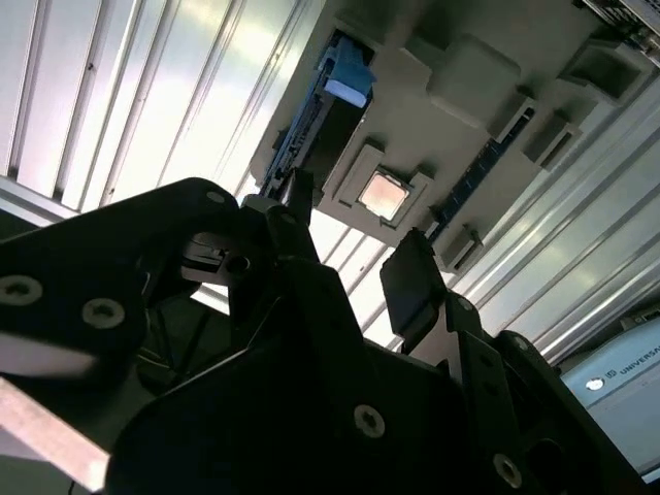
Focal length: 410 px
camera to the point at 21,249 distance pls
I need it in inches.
2.7
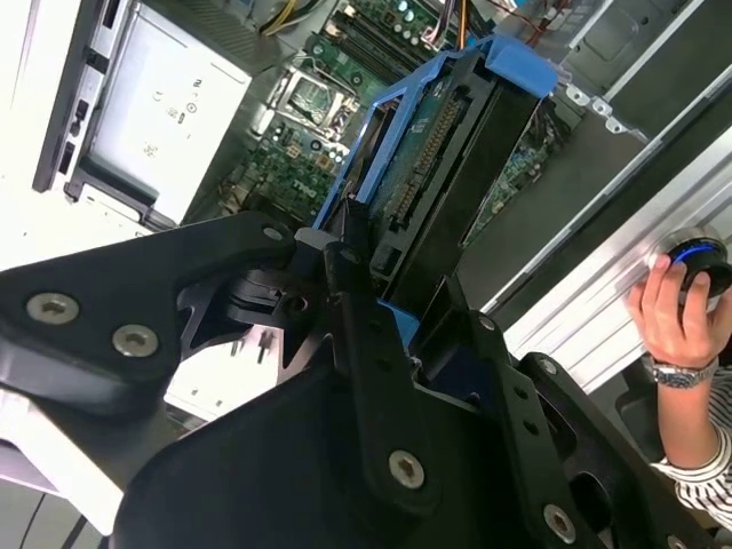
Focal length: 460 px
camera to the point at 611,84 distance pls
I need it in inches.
16.4
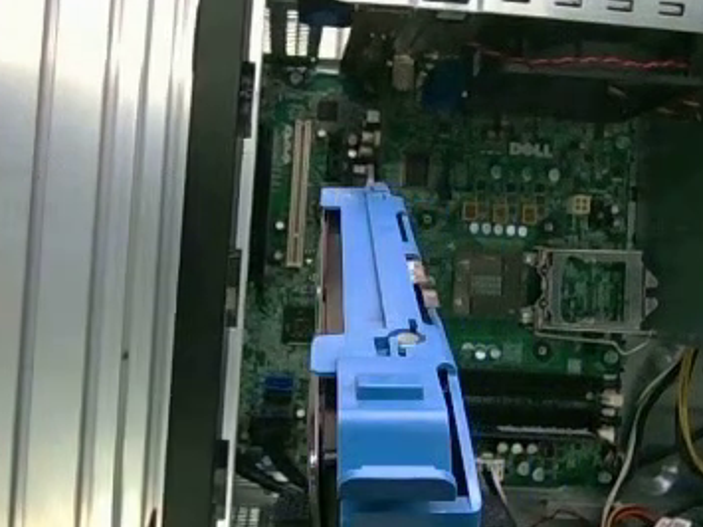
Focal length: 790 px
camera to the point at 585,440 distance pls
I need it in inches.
18.9
